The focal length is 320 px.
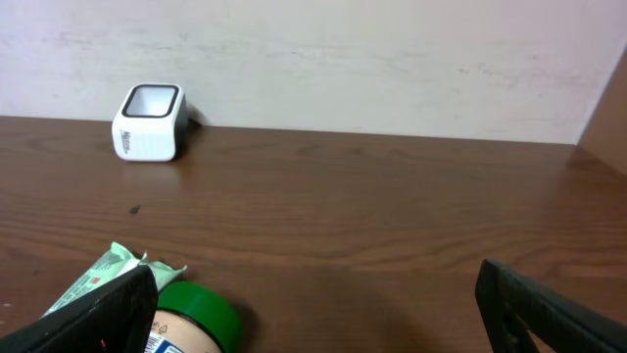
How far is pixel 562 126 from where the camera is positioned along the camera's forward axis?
1.972 ft

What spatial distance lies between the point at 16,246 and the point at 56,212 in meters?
0.057

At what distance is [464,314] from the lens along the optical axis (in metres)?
0.281

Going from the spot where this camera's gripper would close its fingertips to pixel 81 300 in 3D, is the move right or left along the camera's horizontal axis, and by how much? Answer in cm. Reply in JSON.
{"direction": "left", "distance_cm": 5.1}

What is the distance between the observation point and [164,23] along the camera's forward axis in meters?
0.510

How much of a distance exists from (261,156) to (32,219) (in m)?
0.293

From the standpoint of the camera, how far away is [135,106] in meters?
0.474

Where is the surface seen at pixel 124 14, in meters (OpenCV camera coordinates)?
(-0.297, -0.257, 0.503)

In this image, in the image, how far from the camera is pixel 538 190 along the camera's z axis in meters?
0.467

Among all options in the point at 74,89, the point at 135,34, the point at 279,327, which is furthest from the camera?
the point at 74,89

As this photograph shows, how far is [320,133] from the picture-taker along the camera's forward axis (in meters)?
0.600

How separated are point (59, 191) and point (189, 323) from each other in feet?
1.090

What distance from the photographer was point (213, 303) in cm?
21.0

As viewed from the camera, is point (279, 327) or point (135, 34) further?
point (135, 34)

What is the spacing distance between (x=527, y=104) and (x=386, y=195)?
36.4 cm

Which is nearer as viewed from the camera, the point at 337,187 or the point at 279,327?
the point at 279,327

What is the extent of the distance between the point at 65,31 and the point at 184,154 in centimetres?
28.6

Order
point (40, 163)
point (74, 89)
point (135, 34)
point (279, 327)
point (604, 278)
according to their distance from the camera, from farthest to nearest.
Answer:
point (74, 89) → point (135, 34) → point (40, 163) → point (604, 278) → point (279, 327)

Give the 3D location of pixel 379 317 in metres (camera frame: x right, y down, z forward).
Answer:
(0.060, 0.123, 0.275)

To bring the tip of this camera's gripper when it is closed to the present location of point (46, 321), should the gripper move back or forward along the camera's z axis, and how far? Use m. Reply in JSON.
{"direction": "back", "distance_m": 0.032}

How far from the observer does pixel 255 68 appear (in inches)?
21.47

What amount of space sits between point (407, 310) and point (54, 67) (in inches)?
26.24

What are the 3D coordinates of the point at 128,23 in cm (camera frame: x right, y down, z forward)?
(-29.4, -24.6, 50.9)

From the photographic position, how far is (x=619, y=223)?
1.336 ft

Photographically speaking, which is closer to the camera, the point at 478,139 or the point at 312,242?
the point at 312,242

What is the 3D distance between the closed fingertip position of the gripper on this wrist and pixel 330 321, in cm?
19.7

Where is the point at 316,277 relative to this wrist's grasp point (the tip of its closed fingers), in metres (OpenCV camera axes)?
(0.006, 0.065, 0.213)
